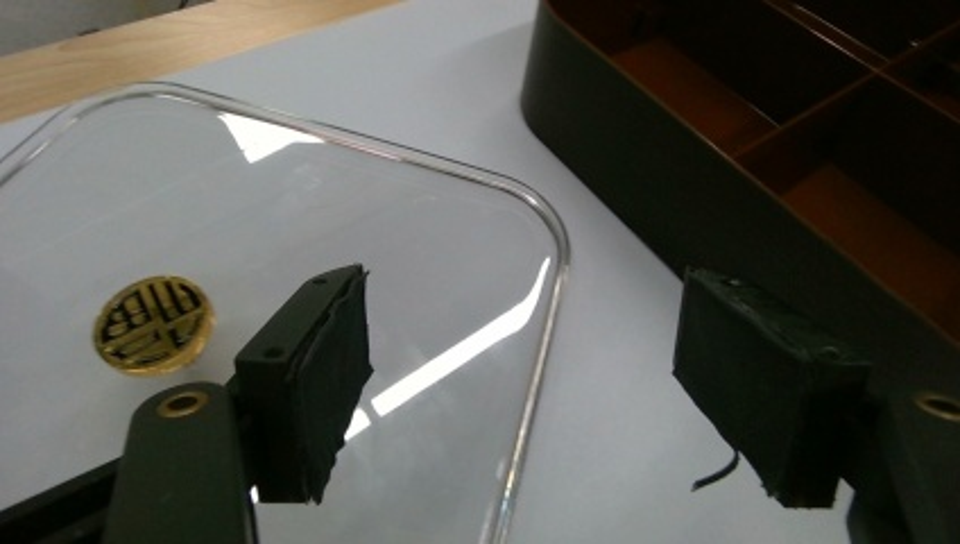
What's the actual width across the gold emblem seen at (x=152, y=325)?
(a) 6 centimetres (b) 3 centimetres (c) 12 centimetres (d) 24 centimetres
b
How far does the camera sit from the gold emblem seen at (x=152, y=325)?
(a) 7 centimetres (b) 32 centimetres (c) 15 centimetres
c
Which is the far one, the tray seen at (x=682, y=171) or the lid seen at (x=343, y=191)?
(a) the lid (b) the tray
a
